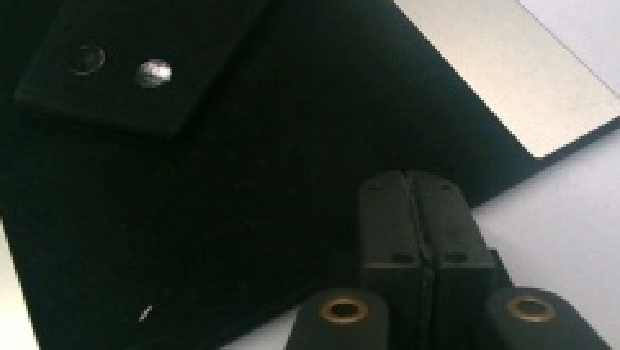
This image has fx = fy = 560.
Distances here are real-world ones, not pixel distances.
(1) Work out how far point <382, 34> is from point <86, 47>.
Solution: 6.9 cm
(2) distance camera the case seen at <196, 217>
Solution: 10.1 cm
(3) From the camera, how far is point <608, 220>?
Solution: 11.6 cm
(4) please estimate depth for the metal snap seen at <153, 70>
Solution: 12.6 cm
(5) Not the pixel distance, the real one: how far is the metal snap seen at <153, 70> from the case seen at <196, 217>?
Solution: 4.2 cm
(6) So how far away from us is point <461, 106> in this picture?
Solution: 11.8 cm
